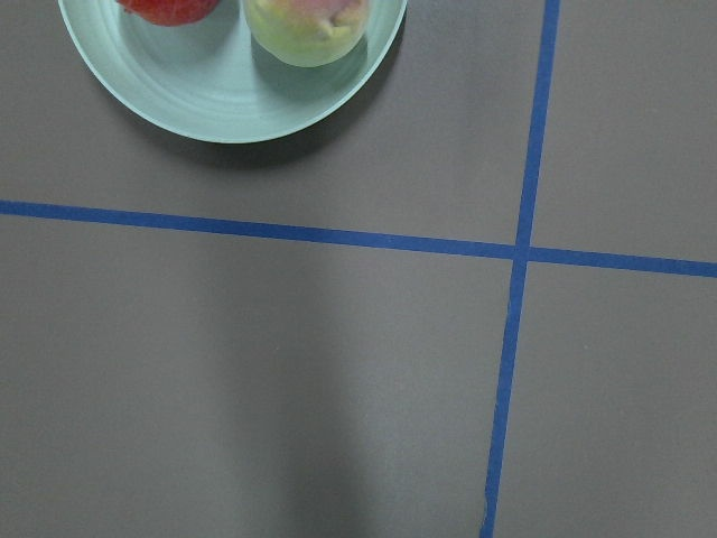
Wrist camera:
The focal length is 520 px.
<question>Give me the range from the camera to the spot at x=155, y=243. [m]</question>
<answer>0.373 metres</answer>
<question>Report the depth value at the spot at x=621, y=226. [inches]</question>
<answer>14.2 inches</answer>
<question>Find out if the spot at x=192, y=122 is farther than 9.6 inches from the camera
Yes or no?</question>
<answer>yes</answer>
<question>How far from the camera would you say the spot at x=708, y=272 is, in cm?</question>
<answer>36.3 centimetres</answer>
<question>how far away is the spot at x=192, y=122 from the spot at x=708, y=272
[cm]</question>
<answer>37.1 centimetres</answer>
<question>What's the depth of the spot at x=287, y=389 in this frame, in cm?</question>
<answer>38.3 centimetres</answer>
